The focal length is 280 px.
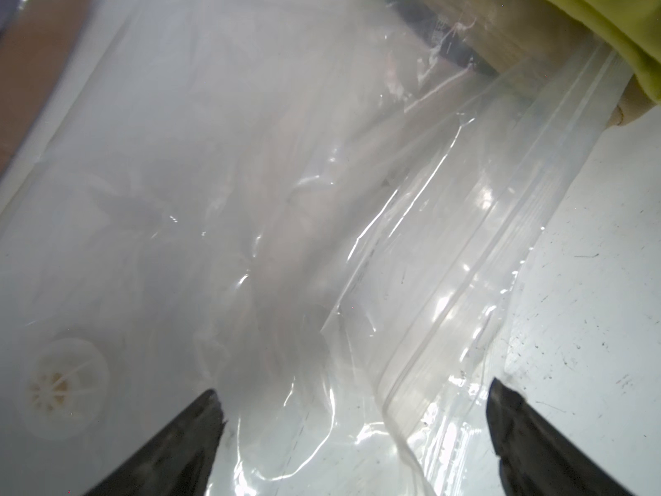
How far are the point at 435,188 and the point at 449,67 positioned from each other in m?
0.094

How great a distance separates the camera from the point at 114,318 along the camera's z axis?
19.8 cm

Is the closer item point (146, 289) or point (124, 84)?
point (146, 289)

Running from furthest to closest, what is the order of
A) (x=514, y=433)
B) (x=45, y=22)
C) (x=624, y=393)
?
(x=45, y=22)
(x=624, y=393)
(x=514, y=433)

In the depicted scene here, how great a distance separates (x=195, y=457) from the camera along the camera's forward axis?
8.6 cm

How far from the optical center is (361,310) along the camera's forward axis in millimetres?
188

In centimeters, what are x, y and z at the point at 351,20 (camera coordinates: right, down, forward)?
(1.8, -17.1, 22.0)

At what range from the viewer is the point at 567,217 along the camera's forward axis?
0.613ft

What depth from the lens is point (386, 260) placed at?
0.191m

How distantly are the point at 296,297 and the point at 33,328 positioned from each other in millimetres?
170

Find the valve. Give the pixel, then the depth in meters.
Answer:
[65, 389], 0.193 meters

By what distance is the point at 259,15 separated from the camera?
22.6cm

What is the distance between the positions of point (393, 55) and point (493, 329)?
205 millimetres

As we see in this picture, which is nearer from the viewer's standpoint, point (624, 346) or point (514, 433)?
point (514, 433)

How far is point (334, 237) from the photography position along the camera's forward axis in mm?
196

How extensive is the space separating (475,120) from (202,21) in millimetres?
227

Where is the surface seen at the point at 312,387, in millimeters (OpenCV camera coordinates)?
(-10, 84, 183)

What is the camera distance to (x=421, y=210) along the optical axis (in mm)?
195
